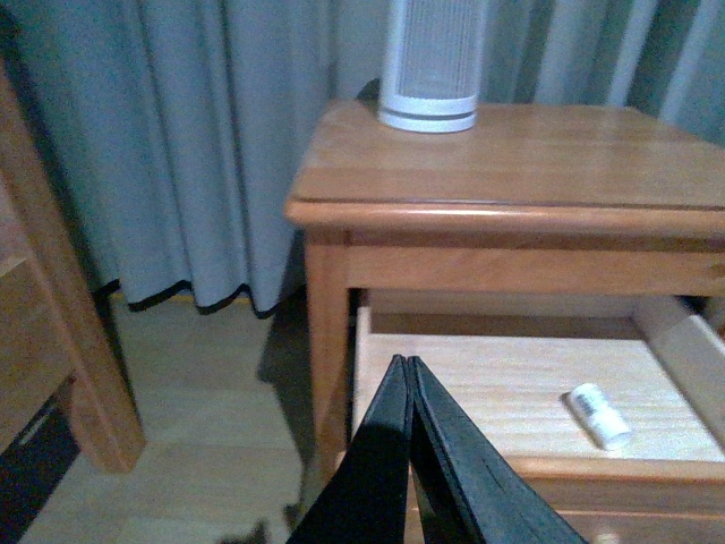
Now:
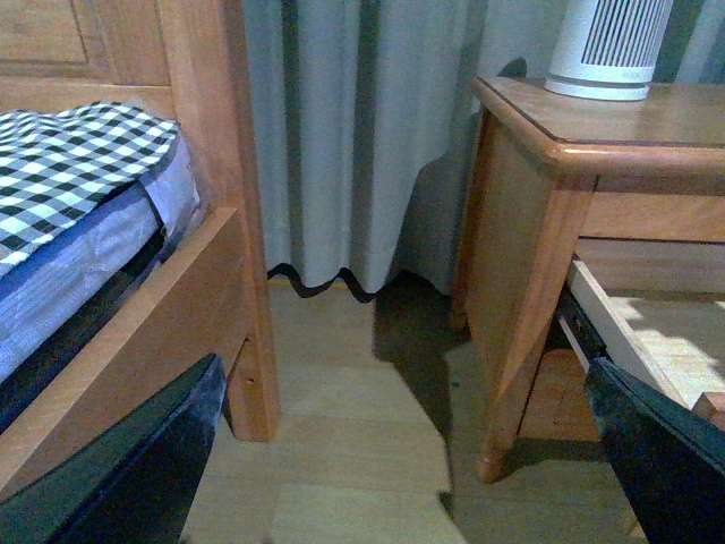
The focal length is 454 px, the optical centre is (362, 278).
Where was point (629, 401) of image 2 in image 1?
on the gripper
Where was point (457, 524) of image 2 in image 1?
out of view
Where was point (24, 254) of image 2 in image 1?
out of view
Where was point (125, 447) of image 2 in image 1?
on the gripper
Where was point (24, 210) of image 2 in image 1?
out of view
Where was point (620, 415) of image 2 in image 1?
on the gripper
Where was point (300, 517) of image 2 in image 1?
out of view
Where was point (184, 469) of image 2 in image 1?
on the gripper
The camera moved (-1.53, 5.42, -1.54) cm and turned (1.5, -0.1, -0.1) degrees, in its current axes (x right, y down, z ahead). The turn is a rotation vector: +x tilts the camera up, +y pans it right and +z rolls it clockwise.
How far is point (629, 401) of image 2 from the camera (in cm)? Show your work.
Same point in image 1: it moves with the camera, so can't triangulate
Depth by eye ≈ 8.6 cm
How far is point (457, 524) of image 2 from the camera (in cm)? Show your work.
Same point in image 1: out of view, so can't triangulate
Depth by eye ≈ 57.6 cm
